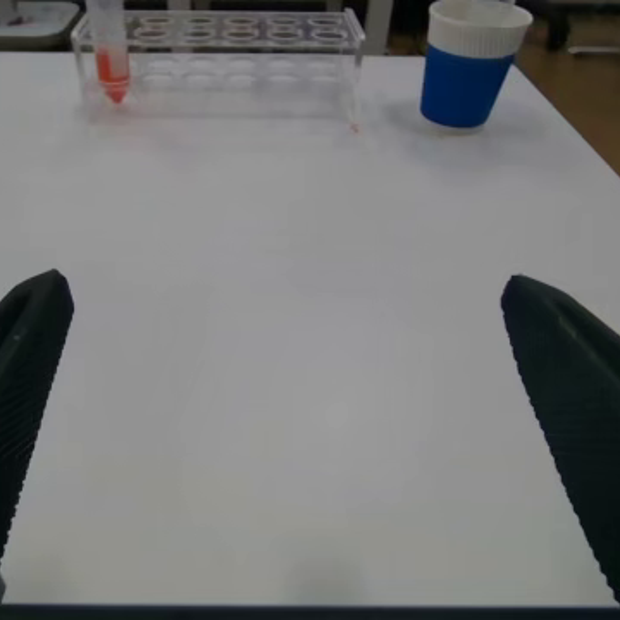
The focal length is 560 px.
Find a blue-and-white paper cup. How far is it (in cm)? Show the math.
Position in the image: (477, 26)
Endpoints: (428, 60), (509, 67)
Apparent size = √((509 − 428)² + (67 − 60)²) = 81 px
Actual size ≈ 6.3 cm
Distance from the camera = focal length × actual size ÷ apparent size = 560 × 6.3 ÷ 81 = 43.6 cm
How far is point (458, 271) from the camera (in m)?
0.356
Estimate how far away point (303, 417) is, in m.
0.275
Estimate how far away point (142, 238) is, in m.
0.376
